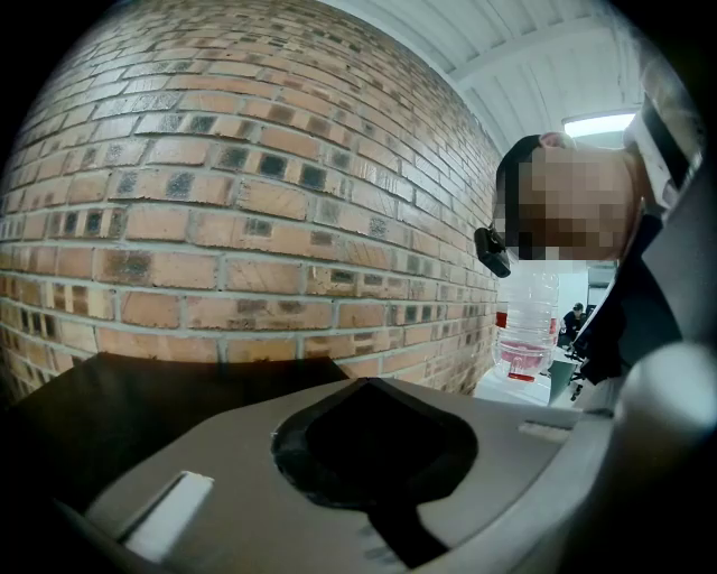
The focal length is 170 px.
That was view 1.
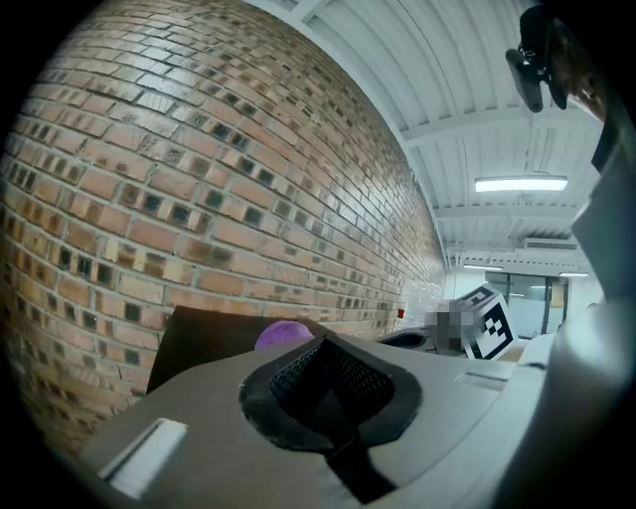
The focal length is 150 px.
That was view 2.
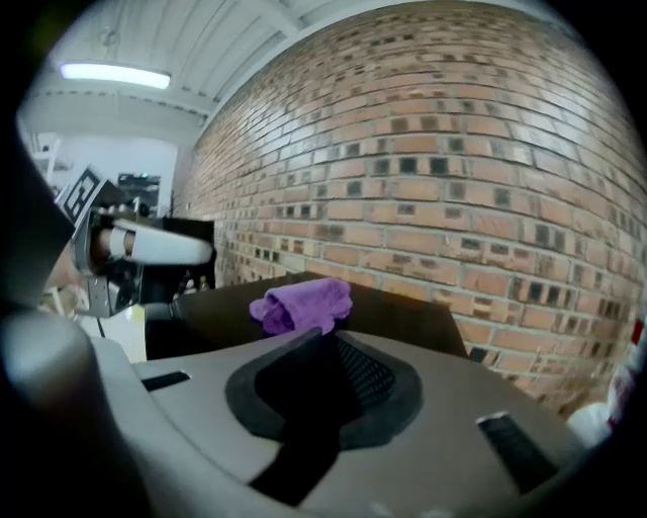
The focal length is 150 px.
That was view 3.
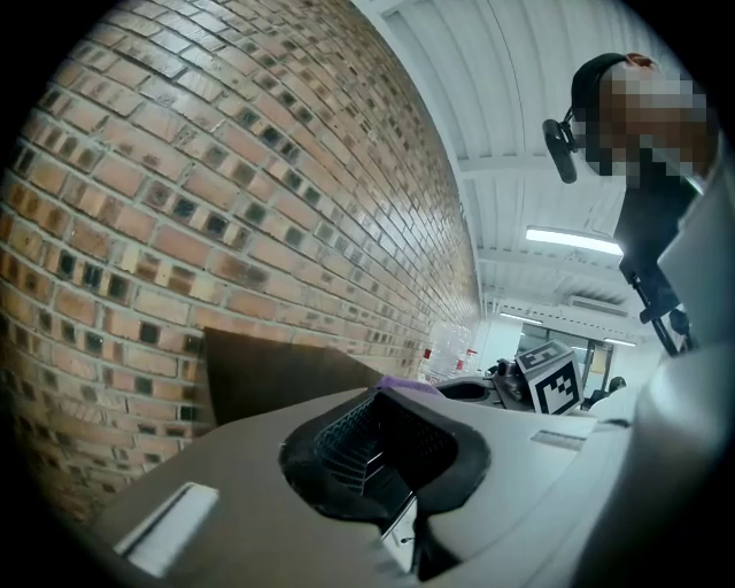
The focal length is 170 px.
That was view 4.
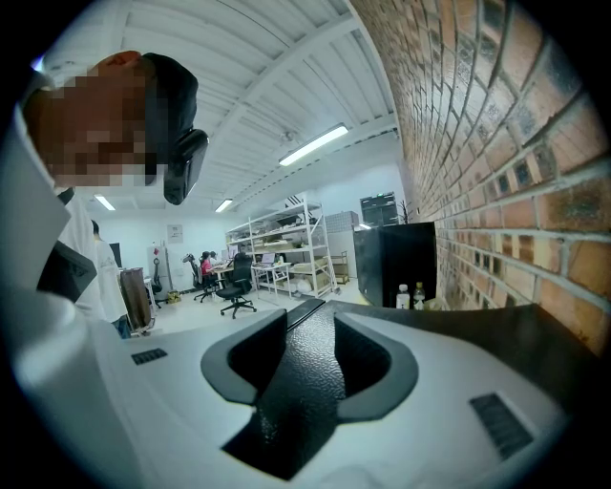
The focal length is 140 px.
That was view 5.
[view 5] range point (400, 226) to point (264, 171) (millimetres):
3389
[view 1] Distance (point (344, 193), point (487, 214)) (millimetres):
803
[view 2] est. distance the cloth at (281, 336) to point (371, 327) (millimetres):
773
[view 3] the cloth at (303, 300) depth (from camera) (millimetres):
165
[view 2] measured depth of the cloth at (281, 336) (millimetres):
206
